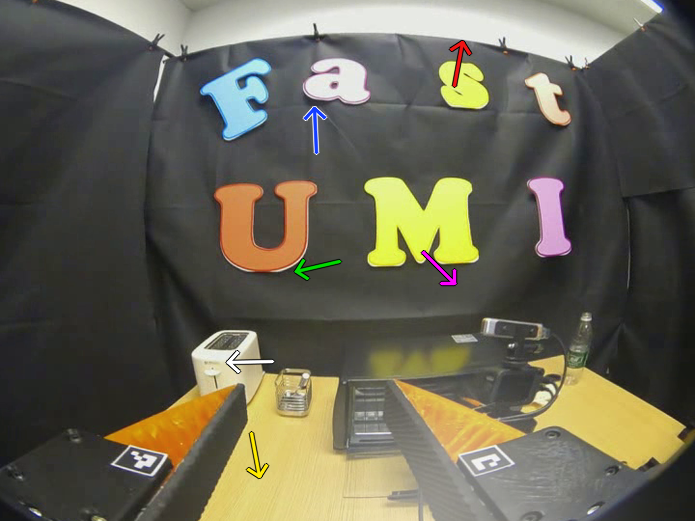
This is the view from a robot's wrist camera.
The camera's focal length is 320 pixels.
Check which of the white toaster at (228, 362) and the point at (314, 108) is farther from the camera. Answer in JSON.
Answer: {"estimate": "point at (314, 108)"}
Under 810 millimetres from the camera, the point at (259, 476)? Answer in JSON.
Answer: {"estimate": true}
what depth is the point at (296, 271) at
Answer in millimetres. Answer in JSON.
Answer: {"estimate_mm": 842}
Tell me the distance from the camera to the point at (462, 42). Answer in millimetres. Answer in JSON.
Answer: {"estimate_mm": 840}
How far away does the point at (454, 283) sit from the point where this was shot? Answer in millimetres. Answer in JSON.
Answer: {"estimate_mm": 851}
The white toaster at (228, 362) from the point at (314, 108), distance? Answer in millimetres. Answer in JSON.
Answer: {"estimate_mm": 840}
